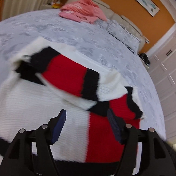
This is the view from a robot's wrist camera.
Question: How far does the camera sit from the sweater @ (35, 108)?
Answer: 14.0 cm

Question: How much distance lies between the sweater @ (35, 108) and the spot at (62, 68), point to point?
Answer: 11.3 cm

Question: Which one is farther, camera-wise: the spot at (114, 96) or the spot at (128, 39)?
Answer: The spot at (128, 39)

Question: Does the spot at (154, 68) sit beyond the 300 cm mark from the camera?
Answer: No

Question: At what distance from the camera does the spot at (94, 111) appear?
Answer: 19.6 cm

